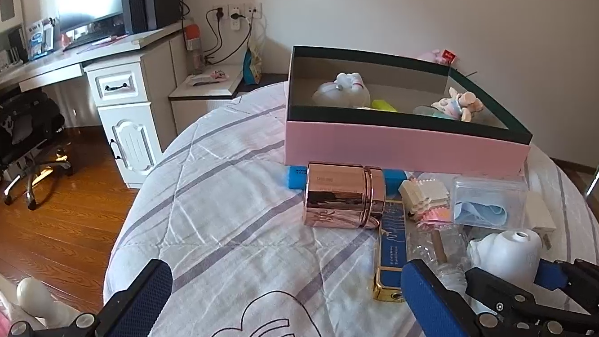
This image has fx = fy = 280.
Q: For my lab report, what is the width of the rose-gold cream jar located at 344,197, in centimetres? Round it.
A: Around 5cm
